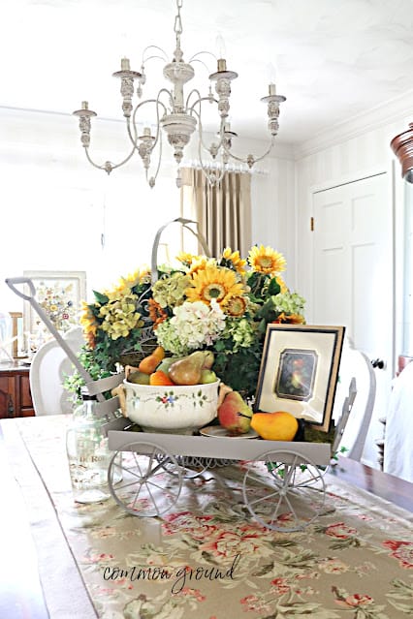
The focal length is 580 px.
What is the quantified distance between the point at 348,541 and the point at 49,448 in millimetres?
962

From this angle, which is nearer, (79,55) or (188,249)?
(79,55)

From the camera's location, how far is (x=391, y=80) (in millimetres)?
3430

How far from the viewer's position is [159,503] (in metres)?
1.13

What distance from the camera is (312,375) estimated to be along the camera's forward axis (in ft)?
3.57

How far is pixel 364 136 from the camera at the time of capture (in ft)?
13.5

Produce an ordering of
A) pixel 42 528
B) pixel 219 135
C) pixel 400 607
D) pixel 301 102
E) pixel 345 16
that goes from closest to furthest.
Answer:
pixel 400 607 < pixel 42 528 < pixel 219 135 < pixel 345 16 < pixel 301 102

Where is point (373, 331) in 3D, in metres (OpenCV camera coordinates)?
(1.17, 0.16, 4.04)

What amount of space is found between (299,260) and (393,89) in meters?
1.65

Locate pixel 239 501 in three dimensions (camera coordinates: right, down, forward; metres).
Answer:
(0.07, 0.38, 1.14)

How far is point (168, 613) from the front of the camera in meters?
0.73

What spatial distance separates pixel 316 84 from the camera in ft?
11.4

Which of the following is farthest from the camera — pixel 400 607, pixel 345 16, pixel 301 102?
pixel 301 102

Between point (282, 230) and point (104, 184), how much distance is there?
1.53 metres

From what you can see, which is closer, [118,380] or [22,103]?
[118,380]

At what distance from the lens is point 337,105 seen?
3840mm

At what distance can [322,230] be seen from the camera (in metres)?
4.61

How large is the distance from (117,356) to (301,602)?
658mm

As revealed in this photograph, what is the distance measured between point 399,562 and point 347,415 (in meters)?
0.28

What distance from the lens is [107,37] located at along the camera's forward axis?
2.81m

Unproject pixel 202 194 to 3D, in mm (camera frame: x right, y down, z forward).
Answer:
(-33, -872, 4375)

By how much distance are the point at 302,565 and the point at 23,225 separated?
3700 millimetres

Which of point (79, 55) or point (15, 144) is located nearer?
point (79, 55)
